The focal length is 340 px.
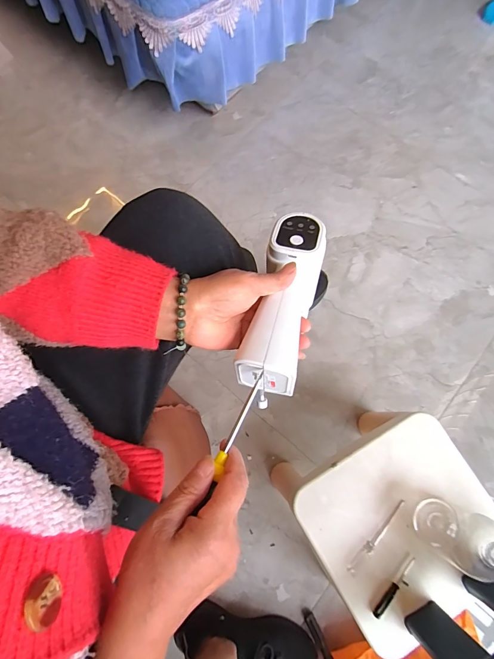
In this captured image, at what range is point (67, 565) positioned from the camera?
20.0 cm

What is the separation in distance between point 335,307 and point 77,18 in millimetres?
914

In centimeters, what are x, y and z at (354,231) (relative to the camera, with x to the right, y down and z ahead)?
(27.0, -24.6, 84.9)

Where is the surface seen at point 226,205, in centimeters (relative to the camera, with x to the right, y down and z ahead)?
(-5.2, -31.2, 85.2)

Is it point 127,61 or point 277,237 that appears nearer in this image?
point 277,237

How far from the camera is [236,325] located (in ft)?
1.07

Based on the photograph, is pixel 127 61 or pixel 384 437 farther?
pixel 127 61

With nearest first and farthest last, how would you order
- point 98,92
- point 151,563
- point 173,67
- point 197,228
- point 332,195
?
point 151,563, point 197,228, point 173,67, point 332,195, point 98,92

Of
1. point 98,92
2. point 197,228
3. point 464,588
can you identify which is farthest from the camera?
point 98,92

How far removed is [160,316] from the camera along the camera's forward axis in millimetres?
285

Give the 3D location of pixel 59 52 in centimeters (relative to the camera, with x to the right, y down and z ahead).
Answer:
(-54.0, -79.8, 97.7)

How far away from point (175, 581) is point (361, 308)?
0.69 m

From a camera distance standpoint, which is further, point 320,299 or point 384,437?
point 320,299

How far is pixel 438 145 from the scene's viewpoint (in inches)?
36.04

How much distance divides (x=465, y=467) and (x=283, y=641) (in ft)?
1.39

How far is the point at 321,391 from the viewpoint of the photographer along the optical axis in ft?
2.44

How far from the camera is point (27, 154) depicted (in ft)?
2.91

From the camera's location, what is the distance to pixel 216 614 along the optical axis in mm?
587

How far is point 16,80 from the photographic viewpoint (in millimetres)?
1005

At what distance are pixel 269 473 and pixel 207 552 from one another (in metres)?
0.50

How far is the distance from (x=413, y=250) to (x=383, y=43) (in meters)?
0.71

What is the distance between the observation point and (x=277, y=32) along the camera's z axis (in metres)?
0.84

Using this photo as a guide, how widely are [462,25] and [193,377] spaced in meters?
1.37
